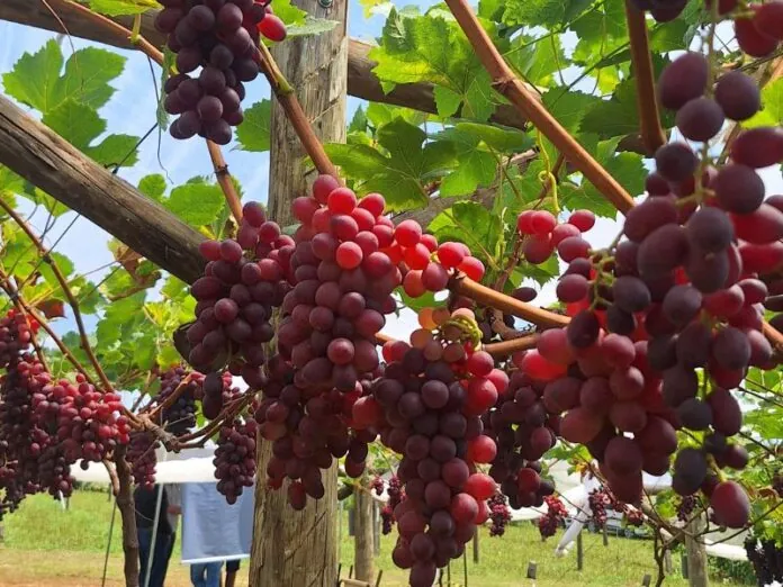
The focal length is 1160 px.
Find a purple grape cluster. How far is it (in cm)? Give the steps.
Pixel: (235, 457)
Edge pixels: (230, 503), (240, 417)
Size in the image = √((240 − 230)² + (503 − 417)²) = 87 px
True size ≈ 18.7 cm
Depth = focal length × true size / size in the image = 1160 × 18.7 / 87 = 249.3 cm
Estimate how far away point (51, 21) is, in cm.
206.8
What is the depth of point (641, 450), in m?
0.83
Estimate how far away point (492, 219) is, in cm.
138.2
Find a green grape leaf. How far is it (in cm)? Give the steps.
Pixel: (395, 164)
Edge pixels: (334, 162), (452, 164)
Size in the image = √((452 − 334)² + (164 − 162)²) = 118 px
True size ≈ 13.8 cm
Depth = focal length × true size / size in the image = 1160 × 13.8 / 118 = 135.7 cm
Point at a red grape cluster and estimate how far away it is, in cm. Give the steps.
Pixel: (438, 439)
Edge pixels: (429, 585), (442, 313)
Size in the image = √((442 − 429)² + (585 − 313)²) = 272 px
True size ≈ 23.7 cm
Depth = focal length × true size / size in the image = 1160 × 23.7 / 272 = 101.1 cm
